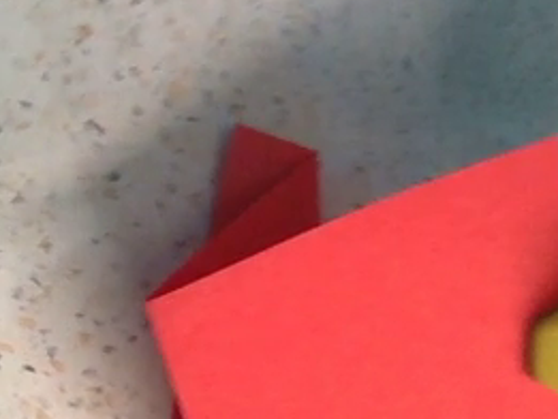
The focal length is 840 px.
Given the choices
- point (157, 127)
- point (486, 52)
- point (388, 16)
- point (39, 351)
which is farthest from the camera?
point (486, 52)

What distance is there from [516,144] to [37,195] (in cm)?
18.4

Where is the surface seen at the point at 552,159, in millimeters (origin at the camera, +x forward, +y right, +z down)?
(172, 57, -10)

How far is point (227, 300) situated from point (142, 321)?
0.033 m

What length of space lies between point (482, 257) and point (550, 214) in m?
0.018

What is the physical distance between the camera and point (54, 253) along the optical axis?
0.539ft

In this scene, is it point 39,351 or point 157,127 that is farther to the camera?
point 157,127

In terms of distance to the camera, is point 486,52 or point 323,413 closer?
point 323,413

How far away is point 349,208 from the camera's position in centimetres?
22.7

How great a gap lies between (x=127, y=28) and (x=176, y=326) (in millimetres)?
68

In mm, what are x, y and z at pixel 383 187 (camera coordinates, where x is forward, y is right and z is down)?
(238, 30, -6)

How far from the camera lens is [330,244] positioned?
158mm

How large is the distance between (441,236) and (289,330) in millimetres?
36

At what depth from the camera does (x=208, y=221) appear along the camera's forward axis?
0.630 ft

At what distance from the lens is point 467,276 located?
0.170 m

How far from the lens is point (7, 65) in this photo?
0.160m

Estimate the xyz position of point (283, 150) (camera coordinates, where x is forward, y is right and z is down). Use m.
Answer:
(0.209, 0.001, -0.014)

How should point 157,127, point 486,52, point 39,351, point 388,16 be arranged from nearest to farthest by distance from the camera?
point 39,351, point 157,127, point 388,16, point 486,52

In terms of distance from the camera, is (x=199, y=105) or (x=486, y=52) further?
(x=486, y=52)

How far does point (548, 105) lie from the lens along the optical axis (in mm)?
310

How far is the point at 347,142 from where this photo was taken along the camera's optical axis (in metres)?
0.228

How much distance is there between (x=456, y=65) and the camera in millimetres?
267

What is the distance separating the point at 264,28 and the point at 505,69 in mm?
115
